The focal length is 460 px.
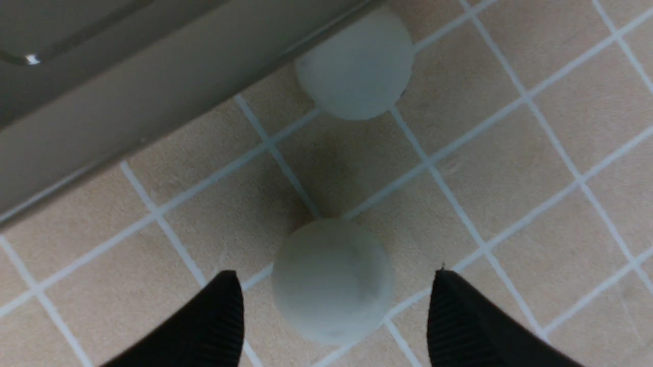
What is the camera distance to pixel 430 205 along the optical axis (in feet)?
0.583

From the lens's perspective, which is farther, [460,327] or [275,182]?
[275,182]

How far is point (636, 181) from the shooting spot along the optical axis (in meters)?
0.187

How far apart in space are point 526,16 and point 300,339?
15.5cm

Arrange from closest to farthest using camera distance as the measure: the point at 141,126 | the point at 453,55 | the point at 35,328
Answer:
the point at 141,126, the point at 35,328, the point at 453,55

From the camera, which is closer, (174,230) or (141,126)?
(141,126)

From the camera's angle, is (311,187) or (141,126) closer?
(141,126)

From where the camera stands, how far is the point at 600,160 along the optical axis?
7.32 inches

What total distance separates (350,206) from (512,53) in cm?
9.0

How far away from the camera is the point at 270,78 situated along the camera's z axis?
174 millimetres

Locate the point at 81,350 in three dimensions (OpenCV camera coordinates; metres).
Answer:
(-0.086, 0.056, 0.161)

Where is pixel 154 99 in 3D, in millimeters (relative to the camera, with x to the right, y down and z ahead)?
(-31, -16, 81)

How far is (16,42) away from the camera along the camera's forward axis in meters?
0.163

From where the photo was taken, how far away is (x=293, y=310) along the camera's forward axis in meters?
0.139

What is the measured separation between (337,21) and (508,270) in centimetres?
13.1

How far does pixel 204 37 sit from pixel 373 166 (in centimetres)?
10.3

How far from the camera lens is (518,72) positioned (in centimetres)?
18.5

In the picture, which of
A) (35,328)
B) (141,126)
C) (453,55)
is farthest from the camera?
(453,55)

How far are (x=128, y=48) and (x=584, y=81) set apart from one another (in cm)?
17.7

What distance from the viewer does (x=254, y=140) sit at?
172 millimetres

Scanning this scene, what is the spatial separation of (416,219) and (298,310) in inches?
2.46

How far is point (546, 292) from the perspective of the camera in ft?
0.592

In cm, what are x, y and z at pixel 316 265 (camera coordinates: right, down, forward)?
(-0.4, 2.3, 13.7)
